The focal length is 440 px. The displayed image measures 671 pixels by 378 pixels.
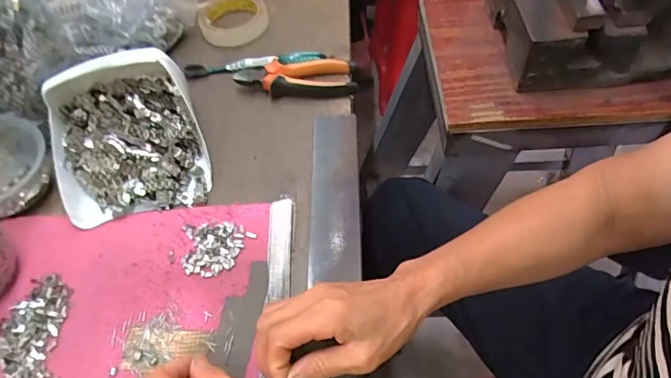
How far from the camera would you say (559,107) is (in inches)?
21.57

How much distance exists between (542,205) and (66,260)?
1.476 ft

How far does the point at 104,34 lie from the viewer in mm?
568

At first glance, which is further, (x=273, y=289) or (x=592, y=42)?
(x=592, y=42)

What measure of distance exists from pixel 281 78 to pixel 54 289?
326 mm

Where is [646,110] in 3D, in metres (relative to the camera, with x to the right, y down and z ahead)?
(0.377, -0.095, 0.533)

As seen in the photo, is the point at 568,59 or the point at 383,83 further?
the point at 383,83

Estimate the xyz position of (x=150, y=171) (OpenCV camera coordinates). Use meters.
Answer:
(-0.193, -0.018, 0.458)

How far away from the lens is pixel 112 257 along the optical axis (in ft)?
1.41

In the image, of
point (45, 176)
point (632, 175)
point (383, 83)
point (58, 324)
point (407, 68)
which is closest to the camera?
point (632, 175)

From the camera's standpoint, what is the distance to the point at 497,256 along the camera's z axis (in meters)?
0.36

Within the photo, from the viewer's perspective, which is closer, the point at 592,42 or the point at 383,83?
the point at 592,42

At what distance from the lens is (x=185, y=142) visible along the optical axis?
1.610 feet

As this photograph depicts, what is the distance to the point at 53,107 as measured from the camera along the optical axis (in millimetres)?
505

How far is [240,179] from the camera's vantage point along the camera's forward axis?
48.3cm

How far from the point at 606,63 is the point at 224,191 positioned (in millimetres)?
480

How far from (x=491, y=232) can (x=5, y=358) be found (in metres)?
0.43

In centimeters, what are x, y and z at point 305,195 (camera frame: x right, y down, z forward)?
(-3.2, 0.7, 45.7)

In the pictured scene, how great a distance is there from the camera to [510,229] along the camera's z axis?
37.4 centimetres

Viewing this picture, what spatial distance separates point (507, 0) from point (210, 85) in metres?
0.40

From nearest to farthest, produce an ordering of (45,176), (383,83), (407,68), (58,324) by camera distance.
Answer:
(58,324) → (45,176) → (407,68) → (383,83)

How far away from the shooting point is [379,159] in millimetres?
1093

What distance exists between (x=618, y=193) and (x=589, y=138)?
0.792 ft
